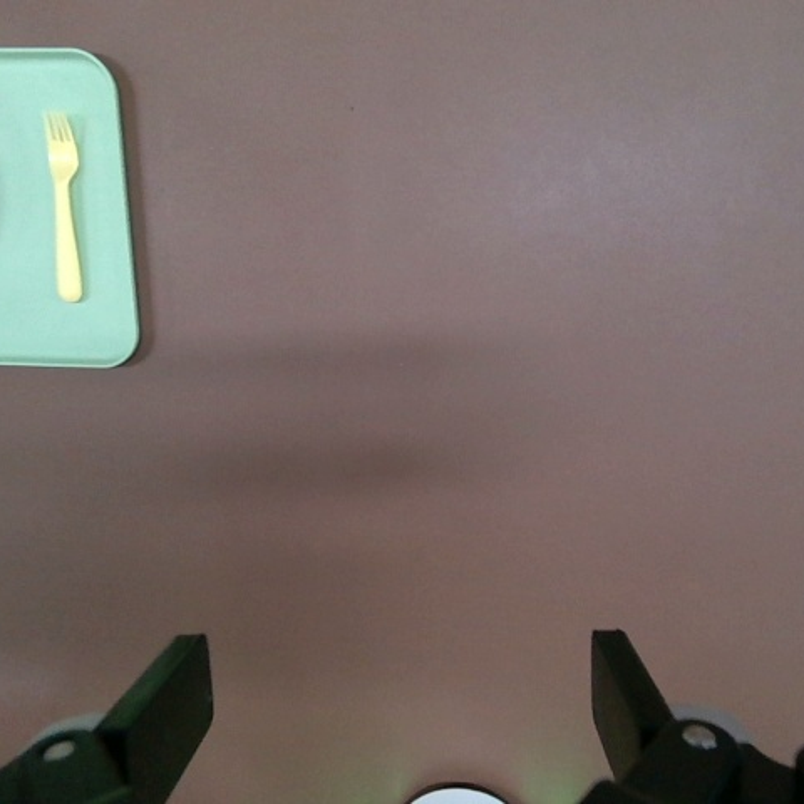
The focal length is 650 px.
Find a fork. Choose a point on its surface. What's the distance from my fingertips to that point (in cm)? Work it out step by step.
Where the fingertips would meet: pixel (402, 640), depth ≈ 16.4 cm
Fork: pixel (62, 149), depth ≈ 54.8 cm
Forward = object depth - fingertip depth = 54.8 - 16.4 = 38.4 cm
Right of the fingertips ≈ -31.5 cm
Down from the fingertips ≈ -27.7 cm
Straight-line distance = √(forward² + right² + down²) = √(38.4² + (-31.5)² + (-27.7)²) = 56.9 cm
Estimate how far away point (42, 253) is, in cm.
57.3
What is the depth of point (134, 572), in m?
0.65
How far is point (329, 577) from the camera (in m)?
0.63
